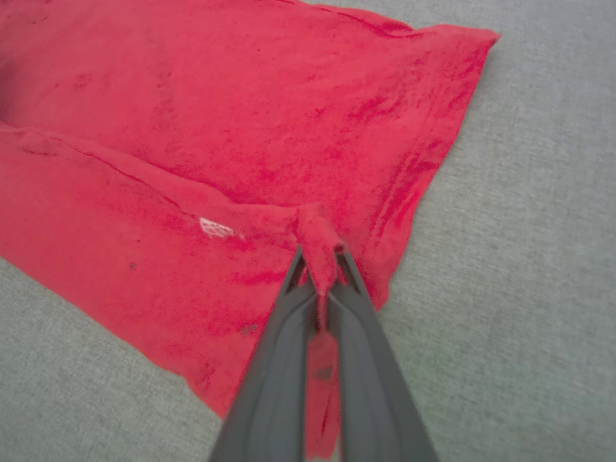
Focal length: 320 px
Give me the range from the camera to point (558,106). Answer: about 168 millimetres
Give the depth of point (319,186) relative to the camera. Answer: about 163 millimetres
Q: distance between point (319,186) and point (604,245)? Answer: about 138 millimetres
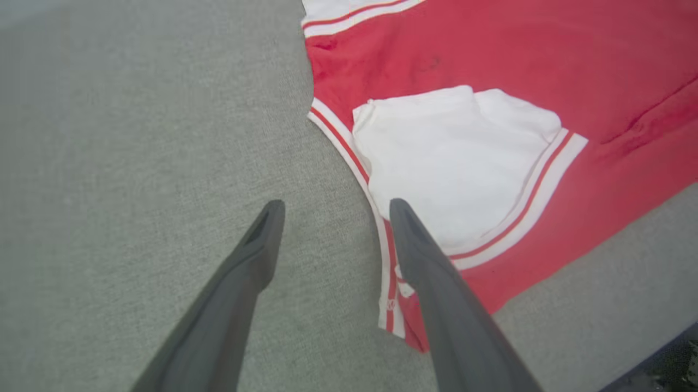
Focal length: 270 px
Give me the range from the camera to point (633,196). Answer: about 175 millimetres
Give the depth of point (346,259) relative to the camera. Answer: about 166 millimetres
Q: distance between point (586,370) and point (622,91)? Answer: about 222 millimetres
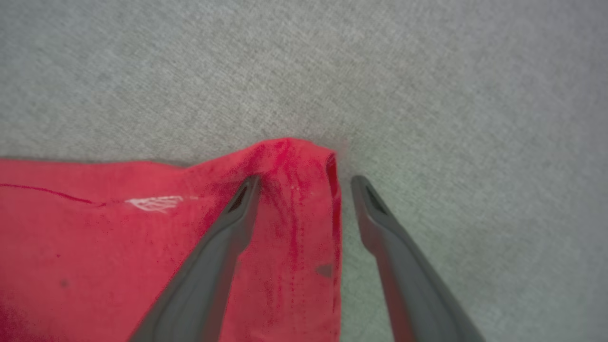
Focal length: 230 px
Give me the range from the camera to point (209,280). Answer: about 61 millimetres
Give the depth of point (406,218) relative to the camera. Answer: about 107 millimetres
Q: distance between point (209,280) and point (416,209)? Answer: about 91 millimetres
